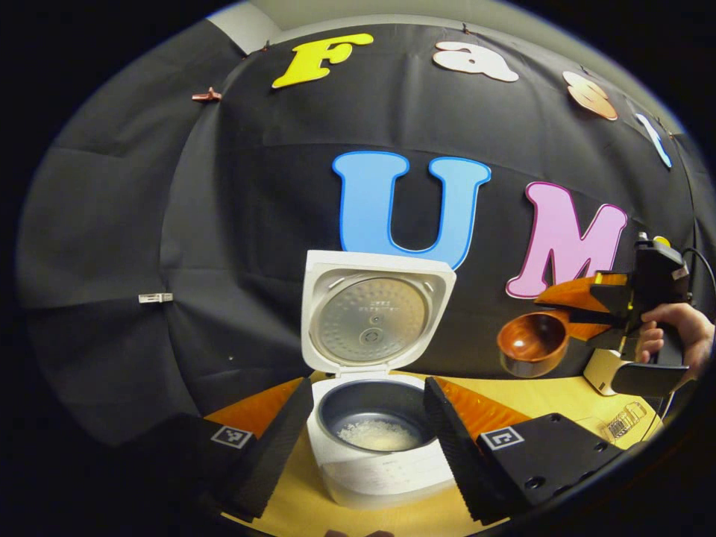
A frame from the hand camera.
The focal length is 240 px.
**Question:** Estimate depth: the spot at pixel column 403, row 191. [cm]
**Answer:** 47.1 centimeters, roughly.

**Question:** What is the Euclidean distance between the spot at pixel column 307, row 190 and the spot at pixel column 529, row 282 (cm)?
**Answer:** I'd say 57.4 centimeters.

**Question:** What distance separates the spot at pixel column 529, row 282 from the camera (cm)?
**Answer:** Close to 45.4 centimeters.

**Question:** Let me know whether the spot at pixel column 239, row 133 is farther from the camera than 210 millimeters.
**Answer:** Yes

